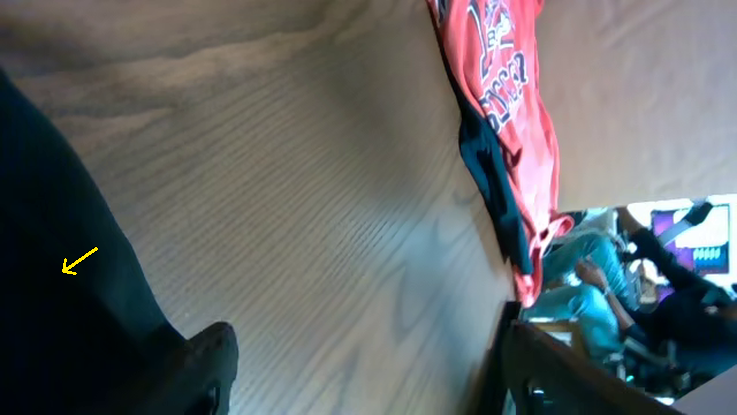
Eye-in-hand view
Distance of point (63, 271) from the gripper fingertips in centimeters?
approx 10.7 centimetres
